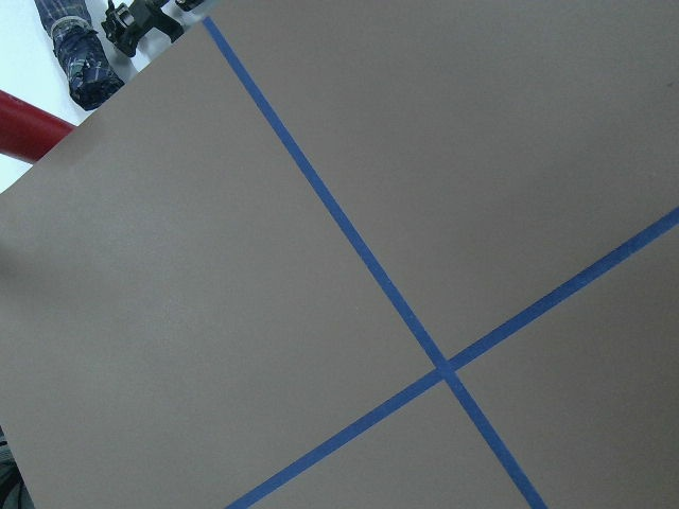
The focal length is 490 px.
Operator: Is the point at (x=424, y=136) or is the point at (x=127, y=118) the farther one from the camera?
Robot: That's the point at (x=127, y=118).
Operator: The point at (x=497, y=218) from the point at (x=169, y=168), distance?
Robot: roughly 304 mm
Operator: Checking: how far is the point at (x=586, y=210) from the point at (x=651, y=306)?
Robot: roughly 82 mm
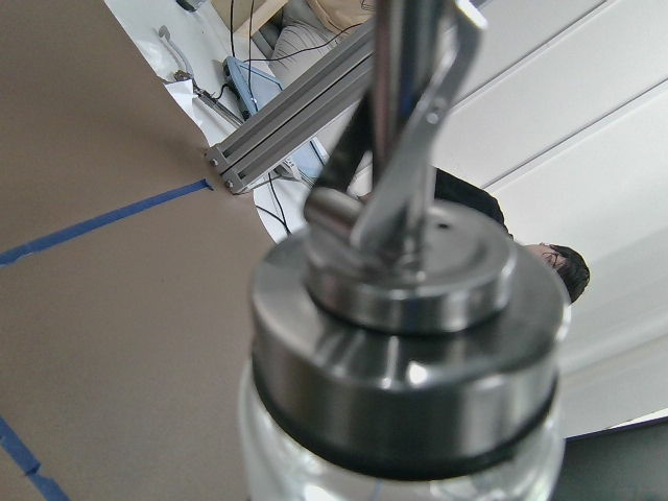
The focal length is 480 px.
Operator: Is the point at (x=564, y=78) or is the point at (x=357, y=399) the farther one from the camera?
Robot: That's the point at (x=564, y=78).
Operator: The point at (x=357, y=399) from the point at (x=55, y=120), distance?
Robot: roughly 439 mm
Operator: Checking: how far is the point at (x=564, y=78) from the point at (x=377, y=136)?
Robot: roughly 2381 mm
